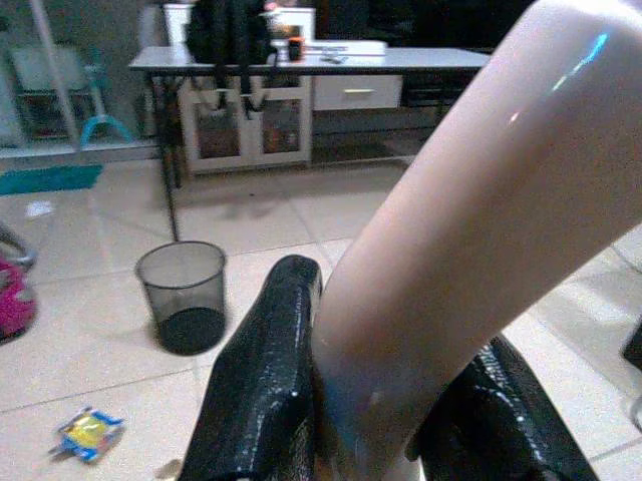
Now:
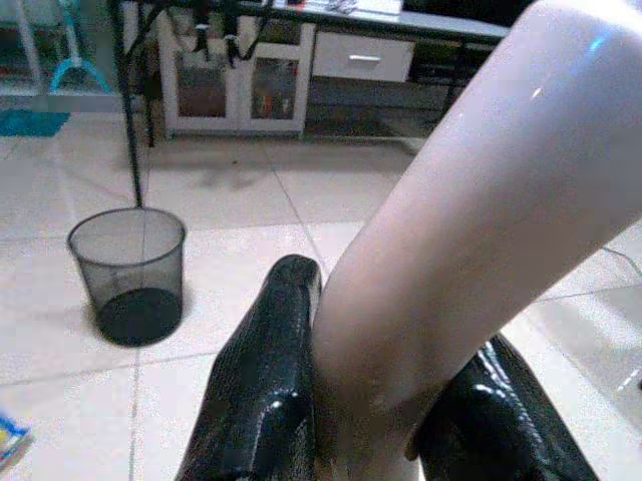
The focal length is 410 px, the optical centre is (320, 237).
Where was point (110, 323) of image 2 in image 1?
[171, 336]
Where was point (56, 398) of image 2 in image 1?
[137, 398]
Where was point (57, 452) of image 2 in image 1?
[146, 436]
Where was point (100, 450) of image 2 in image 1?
[178, 433]
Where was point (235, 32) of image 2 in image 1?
[249, 91]
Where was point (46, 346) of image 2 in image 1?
[122, 359]
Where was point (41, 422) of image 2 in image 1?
[129, 416]
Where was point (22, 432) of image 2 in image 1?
[116, 423]
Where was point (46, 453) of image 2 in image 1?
[138, 437]
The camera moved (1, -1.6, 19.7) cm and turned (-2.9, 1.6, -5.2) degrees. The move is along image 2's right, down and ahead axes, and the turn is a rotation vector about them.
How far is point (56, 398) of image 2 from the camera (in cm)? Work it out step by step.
Same point in image 1: (137, 398)
Lens distortion: small
Corrected for the turn = (137, 398) rotated by (2.9, -1.6, 5.2) degrees = (114, 359)
Parallax in x = 114 − 56 = 58 px
Pixels from centre = 114 − 320 = -206 px
Depth = (focal length × move right − pixels from centre × move ahead) ÷ parallax = (410 × 1 − (-206) × 19.7) ÷ 58 = (410 − (-4058.2)) ÷ 58 = 4468.2 ÷ 58 = 77.0 cm
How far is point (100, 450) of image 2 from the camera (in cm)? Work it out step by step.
Same point in image 1: (178, 433)
Lens distortion: small
Corrected for the turn = (178, 433) rotated by (2.9, -1.6, 5.2) degrees = (152, 396)
Parallax in y = 396 − 450 = -54 px
Pixels from centre = 396 − 237 = 159 px
Depth = (focal length × move down − pixels from centre × move ahead) ÷ parallax = (410 × (-1.6) − 159 × 19.7) ÷ (-54) = (-656 − 3132.3) ÷ (-54) = -3788.3 ÷ (-54) = 70.2 cm
